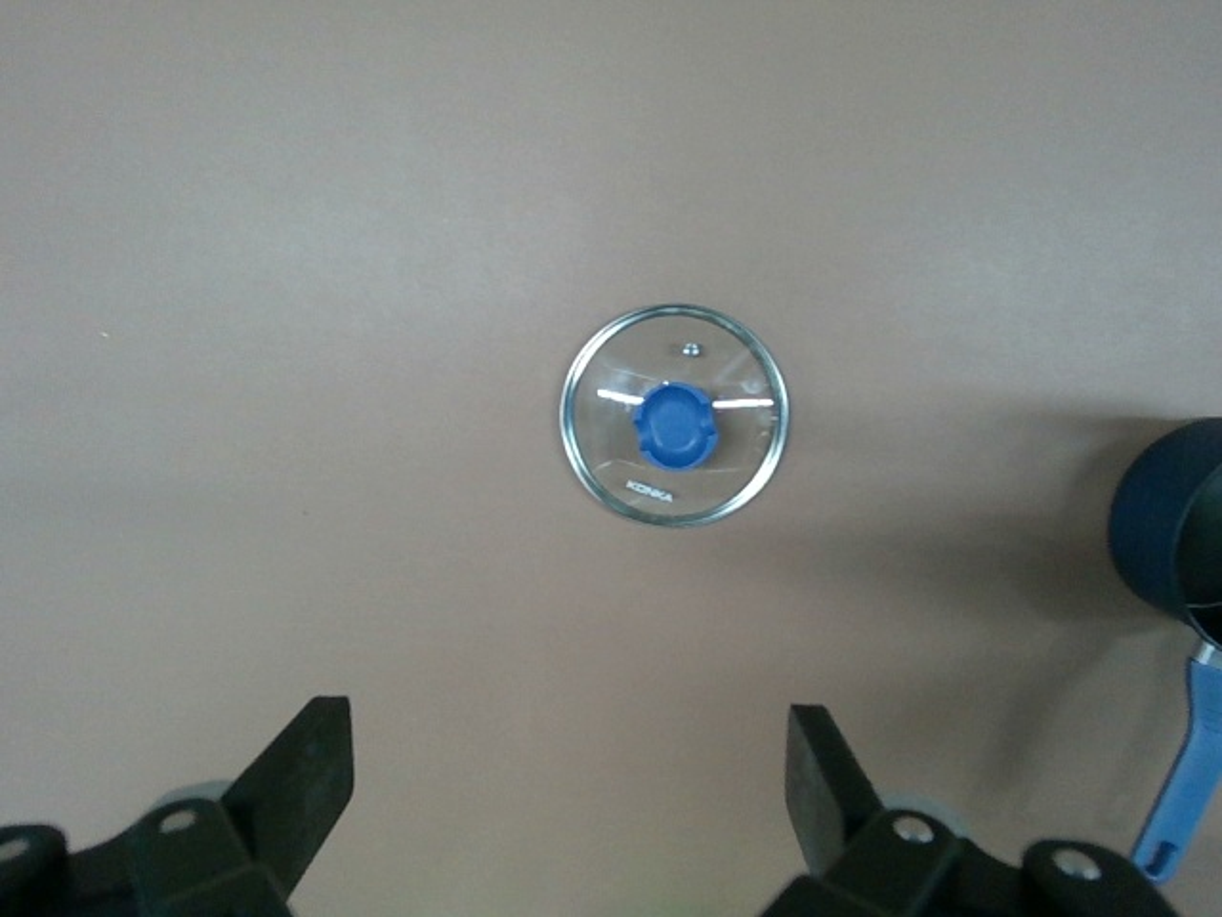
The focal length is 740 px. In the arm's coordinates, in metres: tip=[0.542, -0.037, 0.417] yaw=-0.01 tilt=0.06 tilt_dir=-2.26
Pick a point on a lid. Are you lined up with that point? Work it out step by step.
Lid: pixel (673, 405)
Spot straight below the gripper: (625, 472)
Error right in the picture ≈ 0.035 m
Error up in the picture ≈ 0.054 m
Picture right, in the arm's axes = (cos(yaw), sin(yaw)) = (cos(-0.01), sin(-0.01)) = (1.000, -0.010)
Picture up, in the arm's axes = (-sin(yaw), cos(yaw)) = (0.010, 1.000)
Move = error right * picture right + error up * picture up = 0.035 * (1.000, -0.010) + 0.054 * (0.010, 1.000) = (0.036, 0.054) m
Target = tip + move = (0.542, -0.037) + (0.036, 0.054) = (0.578, 0.017) m
Distance to move = sqrt(0.036^2 + 0.054^2) = 0.065 m
Lined up (within 0.02 m)? 0.065 >= 0.02, so no
